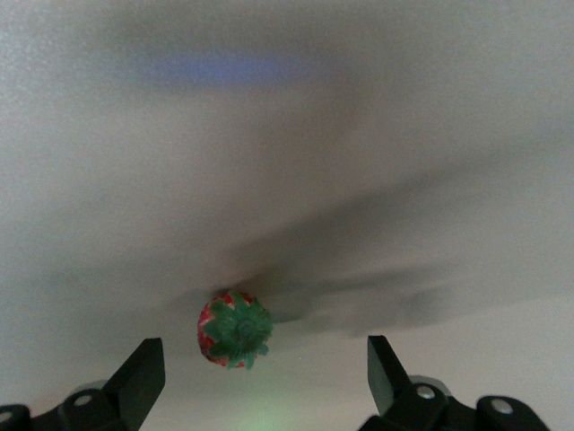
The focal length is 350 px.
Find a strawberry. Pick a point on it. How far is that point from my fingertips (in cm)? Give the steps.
Where the fingertips would meet: at (266, 343), depth: about 16.4 cm
Strawberry: at (234, 325), depth: about 14.8 cm
Forward = object depth - fingertip depth = 14.8 - 16.4 = -1.6 cm
Right of the fingertips: about -1.3 cm
Down from the fingertips: about -1.3 cm
Total distance = sqrt(forward^2 + right^2 + down^2) = sqrt((-1.6)^2 + (-1.3)^2 + (-1.3)^2) = 2.4 cm
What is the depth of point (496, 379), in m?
0.188
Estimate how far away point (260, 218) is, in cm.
13.6
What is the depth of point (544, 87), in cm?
10.1
